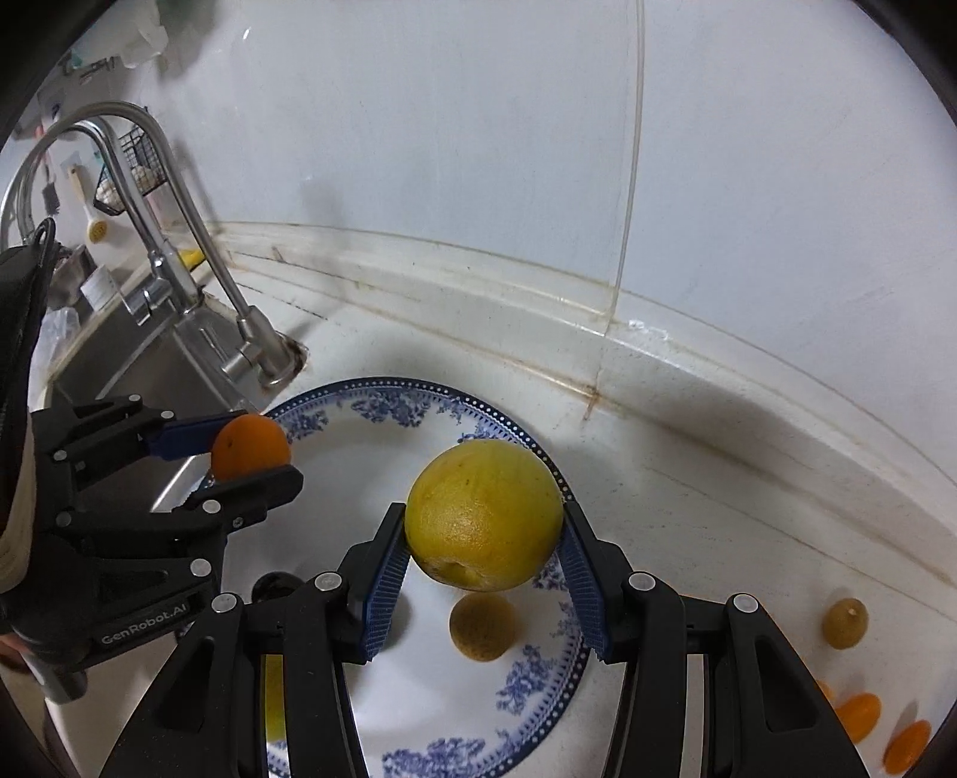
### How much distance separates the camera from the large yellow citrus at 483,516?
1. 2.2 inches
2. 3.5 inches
2

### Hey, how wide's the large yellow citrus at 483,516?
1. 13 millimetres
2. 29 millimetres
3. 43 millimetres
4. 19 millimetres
3

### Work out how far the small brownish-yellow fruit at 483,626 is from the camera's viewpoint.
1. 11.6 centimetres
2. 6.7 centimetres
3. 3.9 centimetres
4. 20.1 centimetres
1

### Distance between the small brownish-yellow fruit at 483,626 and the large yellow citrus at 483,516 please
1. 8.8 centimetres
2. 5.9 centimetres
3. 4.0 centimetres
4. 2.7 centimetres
2

